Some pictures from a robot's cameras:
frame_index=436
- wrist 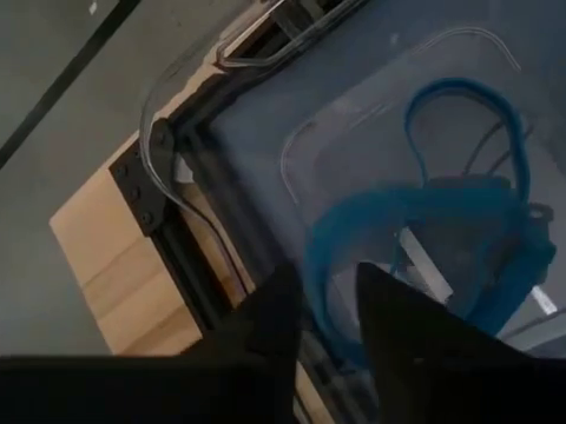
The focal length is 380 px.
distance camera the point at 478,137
19.6 cm
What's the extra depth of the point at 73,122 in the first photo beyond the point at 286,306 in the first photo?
151.5 cm
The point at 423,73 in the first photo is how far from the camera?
20.6 cm
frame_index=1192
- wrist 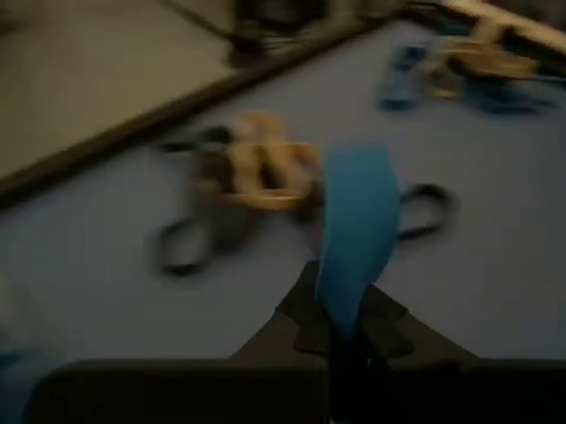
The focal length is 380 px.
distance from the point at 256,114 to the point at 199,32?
214.9 cm
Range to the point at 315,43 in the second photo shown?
53.9 cm
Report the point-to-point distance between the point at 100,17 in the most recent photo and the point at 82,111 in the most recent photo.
90.7 cm
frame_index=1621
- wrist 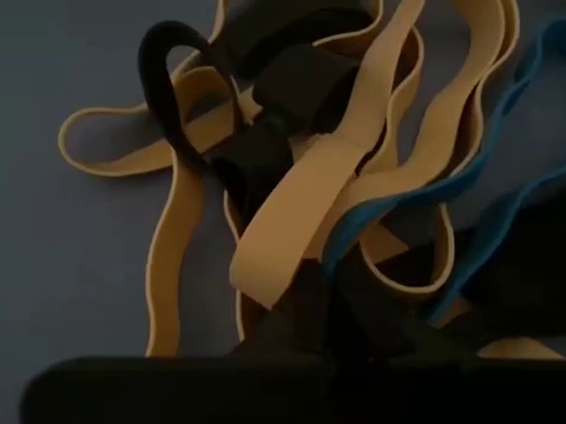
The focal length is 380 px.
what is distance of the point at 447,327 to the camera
10.9 cm
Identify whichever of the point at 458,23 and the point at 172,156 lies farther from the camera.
the point at 458,23
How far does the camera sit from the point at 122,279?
13.1 cm
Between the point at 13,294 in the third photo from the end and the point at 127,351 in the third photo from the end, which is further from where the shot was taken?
the point at 13,294 in the third photo from the end
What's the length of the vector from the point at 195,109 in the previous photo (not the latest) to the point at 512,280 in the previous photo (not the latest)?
36.5 cm
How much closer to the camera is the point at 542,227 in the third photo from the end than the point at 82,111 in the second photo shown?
158.3 cm
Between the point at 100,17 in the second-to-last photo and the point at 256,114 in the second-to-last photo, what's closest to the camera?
the point at 256,114 in the second-to-last photo
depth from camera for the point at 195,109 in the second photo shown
43.7 cm
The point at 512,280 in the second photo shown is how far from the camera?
32.1 cm
